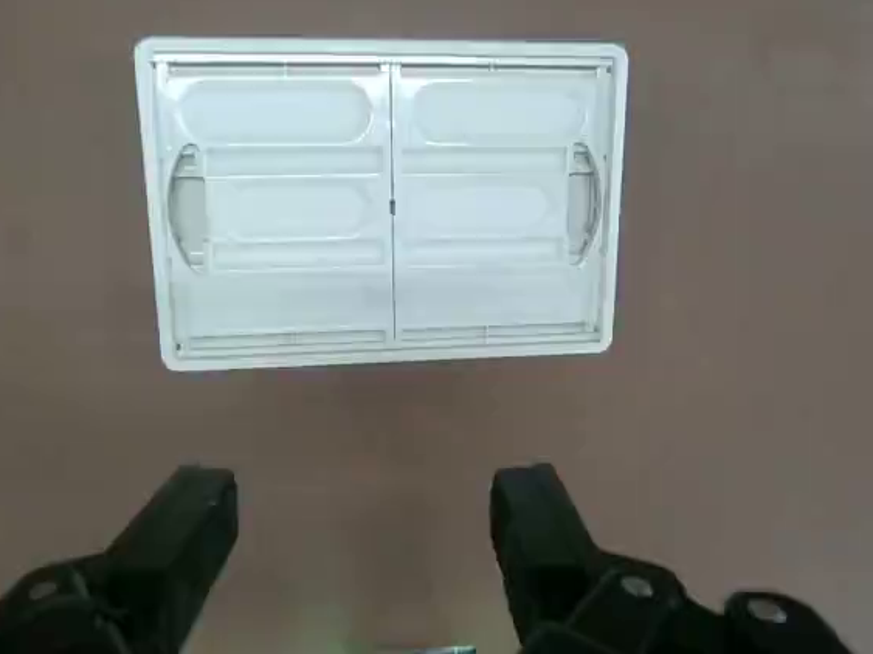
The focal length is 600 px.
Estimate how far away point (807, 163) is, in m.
0.608
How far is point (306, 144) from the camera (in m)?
0.517
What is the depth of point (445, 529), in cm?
63.9
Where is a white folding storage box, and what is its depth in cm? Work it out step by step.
Position in the image: (362, 200)
Opposite edges: (149, 204), (619, 204)
Apparent size = 619 − 149 = 470 px
Real size ≈ 41.7 cm
Distance from the camera = focal length × real size / apparent size = 600 × 41.7 / 470 = 53.2 cm
